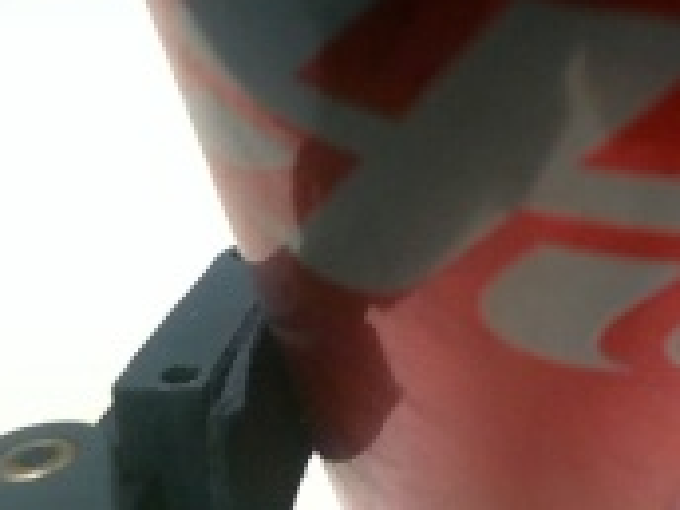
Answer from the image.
hey which is further back, the spot at (53, 104) or the spot at (171, 274)
the spot at (53, 104)
Tell me the distance from the viewpoint to the spot at (1, 353).
around 232 millimetres
How long would a straight line from the spot at (88, 231) to the spot at (53, 104) be?
around 64 millimetres
Is distance camera to the spot at (223, 456) smaller than 40 millimetres?
no
distance camera the spot at (25, 231)
around 262 millimetres
